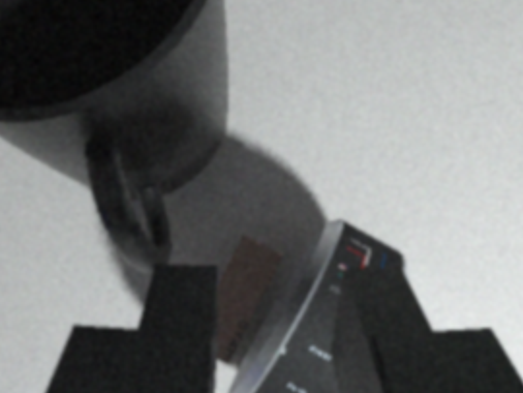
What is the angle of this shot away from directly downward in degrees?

11

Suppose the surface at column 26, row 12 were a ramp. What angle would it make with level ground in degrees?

89

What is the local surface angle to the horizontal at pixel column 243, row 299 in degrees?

0

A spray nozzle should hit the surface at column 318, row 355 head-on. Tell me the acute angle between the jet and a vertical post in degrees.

6

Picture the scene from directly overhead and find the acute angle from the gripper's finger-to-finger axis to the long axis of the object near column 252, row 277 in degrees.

65

